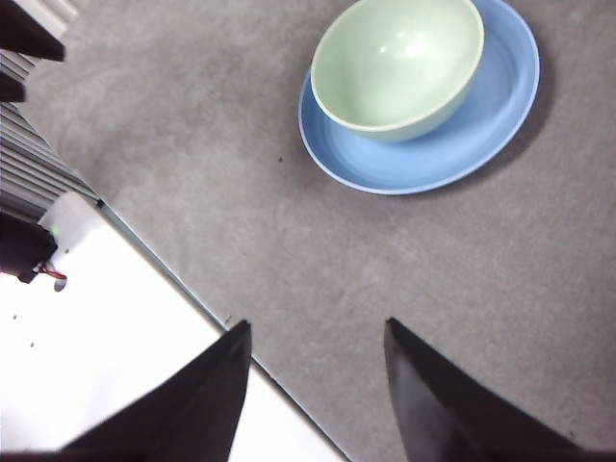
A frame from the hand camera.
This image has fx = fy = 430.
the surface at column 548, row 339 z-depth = 28.6cm.
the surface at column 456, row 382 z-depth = 8.6cm.
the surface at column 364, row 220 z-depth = 36.8cm.
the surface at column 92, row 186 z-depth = 51.8cm.
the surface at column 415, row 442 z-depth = 9.6cm.
